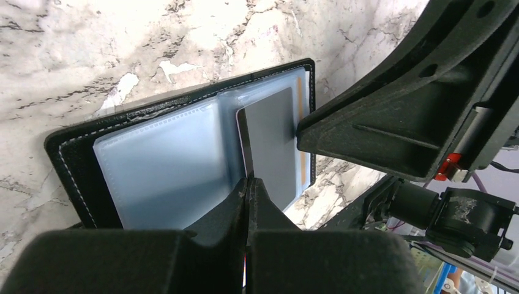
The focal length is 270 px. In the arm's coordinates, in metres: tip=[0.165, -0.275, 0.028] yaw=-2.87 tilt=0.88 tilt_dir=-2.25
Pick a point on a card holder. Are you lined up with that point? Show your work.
Card holder: at (71, 142)
Going straight down, the gripper lands at: (225, 170)
Error right in the picture ≈ -0.073 m
Error up in the picture ≈ 0.041 m
Picture right, in the arm's axes = (cos(yaw), sin(yaw)) = (cos(-2.87), sin(-2.87)) = (-0.963, -0.268)
Picture up, in the arm's axes = (-sin(yaw), cos(yaw)) = (0.268, -0.963)
Move = error right × picture right + error up × picture up = -0.073 × (-0.963, -0.268) + 0.041 × (0.268, -0.963) = (0.081, -0.020) m
New position = tip + move = (0.165, -0.275) + (0.081, -0.020) = (0.246, -0.295) m
Distance to move = √(0.081² + (-0.020)²) = 0.083 m
Lined up (within 0.02 m)? 0.083 ≥ 0.02, so no
